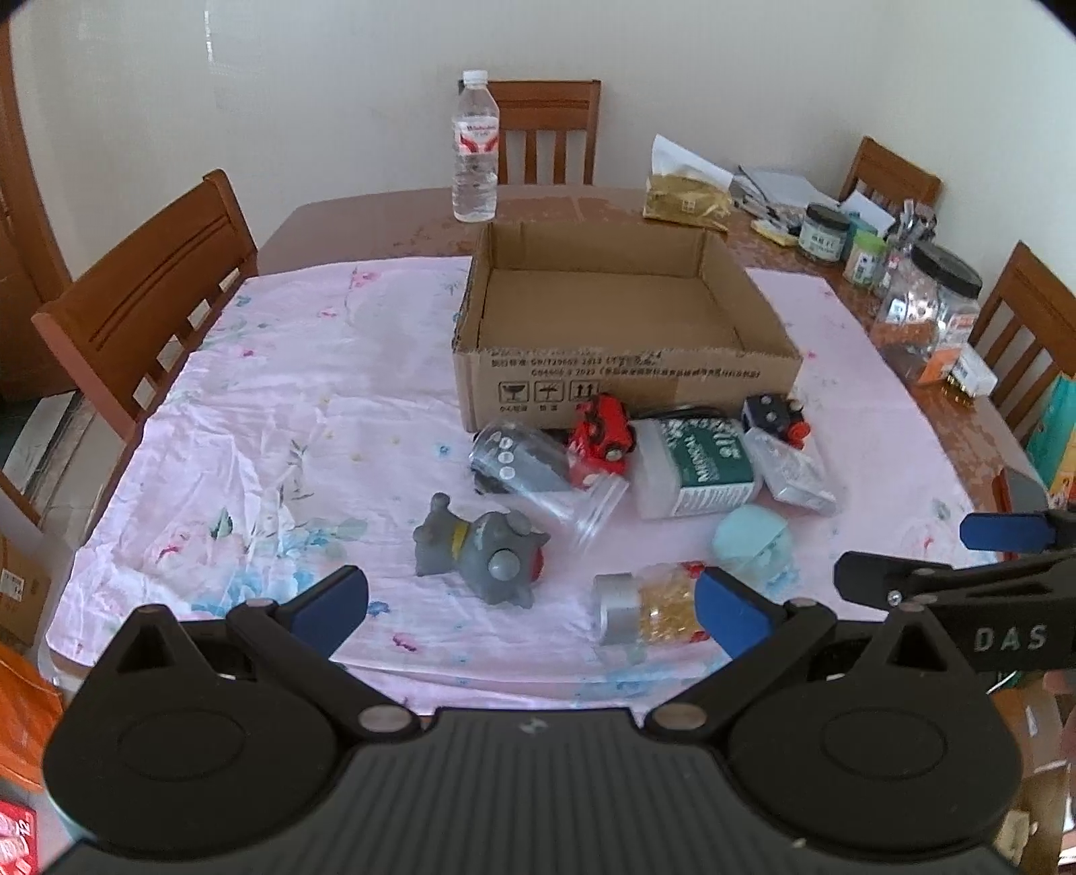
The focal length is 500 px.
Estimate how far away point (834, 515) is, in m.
0.321
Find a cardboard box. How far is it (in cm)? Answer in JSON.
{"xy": [569, 311], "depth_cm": 46.2}
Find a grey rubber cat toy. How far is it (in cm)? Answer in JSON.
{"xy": [495, 551], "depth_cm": 26.4}
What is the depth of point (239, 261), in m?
0.607
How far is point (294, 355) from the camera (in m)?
0.428
